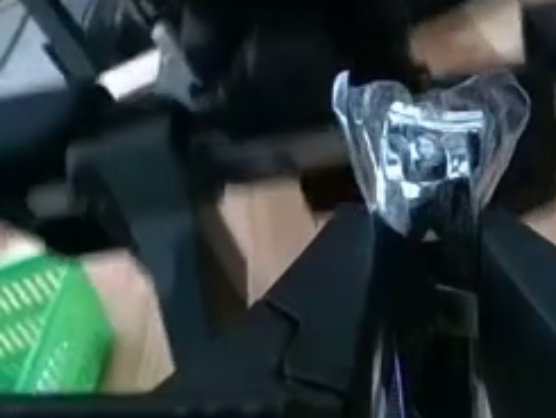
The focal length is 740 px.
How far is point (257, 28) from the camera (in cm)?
18.9
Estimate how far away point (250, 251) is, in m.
0.417
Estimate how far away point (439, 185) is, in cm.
9.9
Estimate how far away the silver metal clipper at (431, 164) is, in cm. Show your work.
True size ≈ 2.1 cm
Endpoints: (431, 92), (431, 235)
Apparent size = 235 - 92 = 143 px
Distance = focal length · true size / apparent size = 740 · 2.1 / 143 = 10.9 cm
